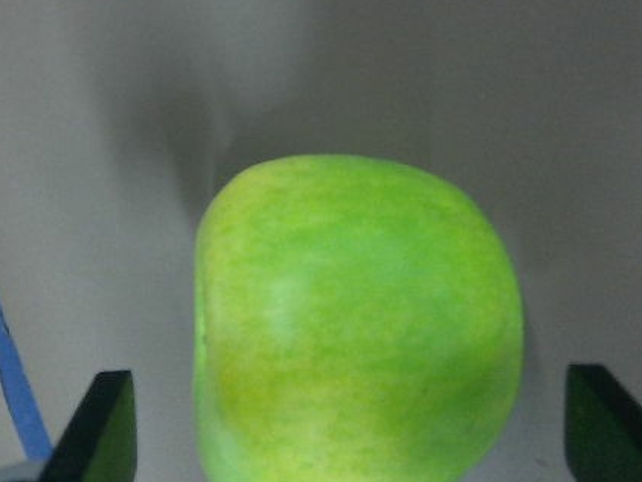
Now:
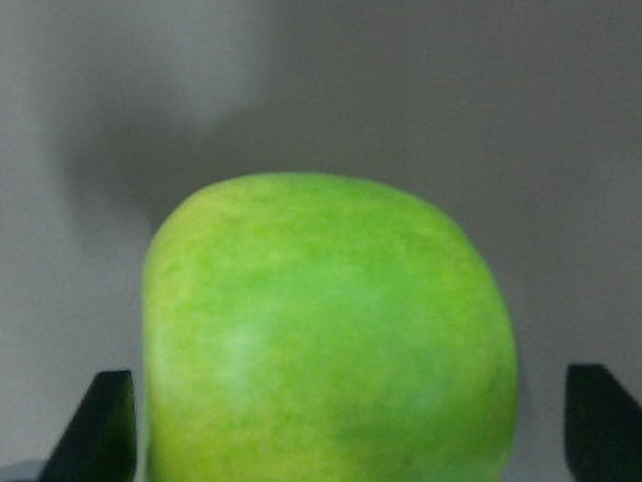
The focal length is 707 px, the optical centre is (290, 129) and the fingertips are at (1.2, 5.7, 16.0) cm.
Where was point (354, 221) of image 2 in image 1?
[382, 192]
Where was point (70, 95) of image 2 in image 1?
[132, 88]
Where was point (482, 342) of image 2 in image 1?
[492, 295]
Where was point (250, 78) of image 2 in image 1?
[290, 74]
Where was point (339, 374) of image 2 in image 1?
[368, 316]
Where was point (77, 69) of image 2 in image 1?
[138, 65]
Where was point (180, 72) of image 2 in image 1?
[229, 68]
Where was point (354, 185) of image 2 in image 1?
[382, 164]
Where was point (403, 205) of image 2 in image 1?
[425, 180]
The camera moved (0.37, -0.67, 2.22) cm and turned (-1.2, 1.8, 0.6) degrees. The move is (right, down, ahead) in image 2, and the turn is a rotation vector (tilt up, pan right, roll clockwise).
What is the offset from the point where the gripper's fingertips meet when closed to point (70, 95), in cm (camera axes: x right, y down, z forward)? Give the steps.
Match in image 1: (132, 88)
Lens distortion: small
Corrected for the turn = (132, 88) rotated by (1.2, -1.8, -0.6) degrees = (108, 75)
Parallax in x = 108 - 70 = 38 px
Pixels from centre = 108 - 290 = -182 px
Depth = (focal length * move right - pixels from centre * move ahead) / parallax = (707 * 0.37 - (-182) * 2.22) / 38 = (261.59 - (-404.04)) / 38 = 665.63 / 38 = 17.5 cm
Right of the camera = (x - centre x) * depth / focal length = (70 - 290) * 17.5 / 707 = -5.4 cm
Down from the camera = (y - centre y) * depth / focal length = (95 - 129) * 17.5 / 707 = -0.8 cm
From the fingertips = (right, down, depth) - fingertips = (-5.4, -0.8, 17.5) - (1.2, 5.7, 16.0) = (-6.6, -6.5, 1.5) cm
Between the fingers? no
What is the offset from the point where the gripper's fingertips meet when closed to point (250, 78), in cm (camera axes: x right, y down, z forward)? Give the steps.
Match in image 1: (290, 74)
Lens distortion: small
Corrected for the turn = (290, 74) rotated by (1.2, -1.8, -0.6) degrees = (267, 59)
Parallax in y = 59 - 78 = -19 px
Pixels from centre = 59 - 129 = -70 px
Depth = (focal length * move down - pixels from centre * move ahead) / parallax = (707 * (-0.67) - (-70) * 2.22) / (-19) = (-473.69 - (-155.4)) / (-19) = -318.29 / (-19) = 16.8 cm
Right of the camera = (x - centre x) * depth / focal length = (250 - 290) * 16.8 / 707 = -1.0 cm
Down from the camera = (y - centre y) * depth / focal length = (78 - 129) * 16.8 / 707 = -1.2 cm
From the fingertips = (right, down, depth) - fingertips = (-1.0, -1.2, 16.8) - (1.2, 5.7, 16.0) = (-2.2, -6.9, 0.8) cm
Between the fingers? no
